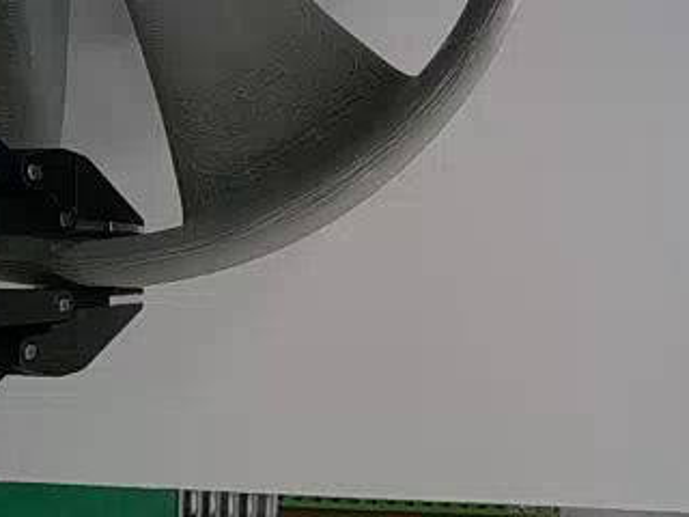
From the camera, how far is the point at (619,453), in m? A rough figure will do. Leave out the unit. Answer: 0.30
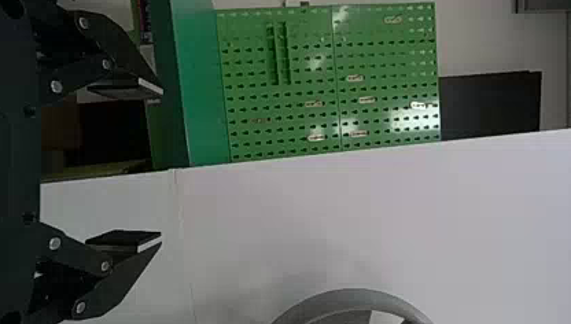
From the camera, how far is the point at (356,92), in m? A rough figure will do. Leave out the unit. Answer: 1.35
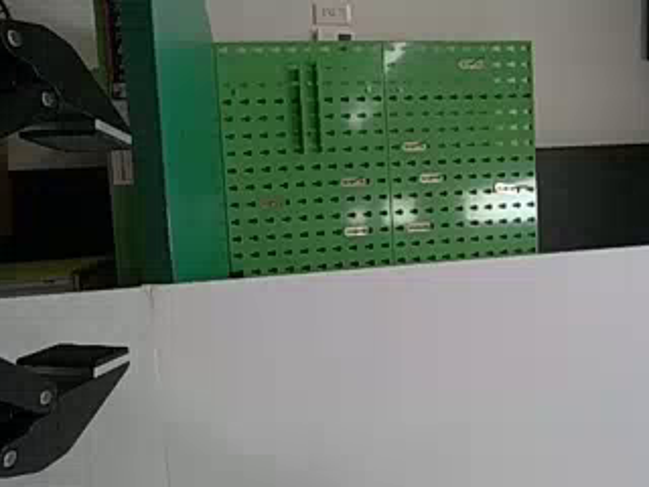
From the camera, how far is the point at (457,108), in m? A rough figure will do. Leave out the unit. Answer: 1.40
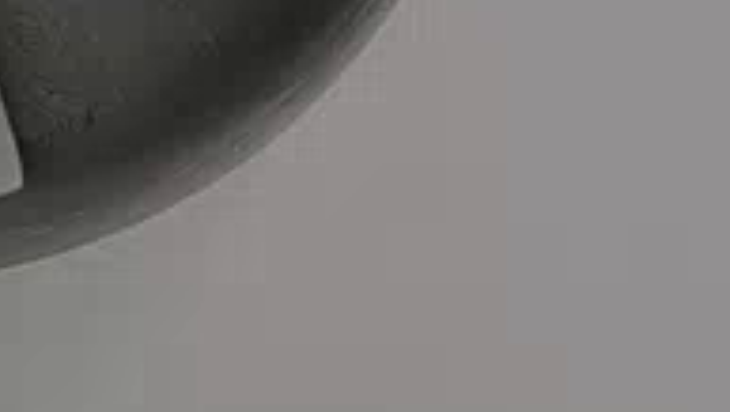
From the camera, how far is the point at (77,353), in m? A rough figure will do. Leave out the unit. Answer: 0.27
